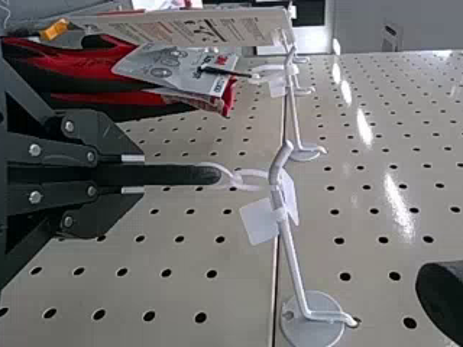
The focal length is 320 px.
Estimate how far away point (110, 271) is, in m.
0.200
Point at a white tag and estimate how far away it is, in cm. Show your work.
Location: (259, 217)
Opposite edges: (244, 227), (277, 215)
Size in the image = sqrt((277 - 244)^2 + (227 - 215)^2) = 35 px
True size ≈ 1.4 cm
Depth = focal length * true size / size in the image = 320 * 1.4 / 35 = 12.8 cm
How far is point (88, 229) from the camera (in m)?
0.125
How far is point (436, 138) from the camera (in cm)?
31.3
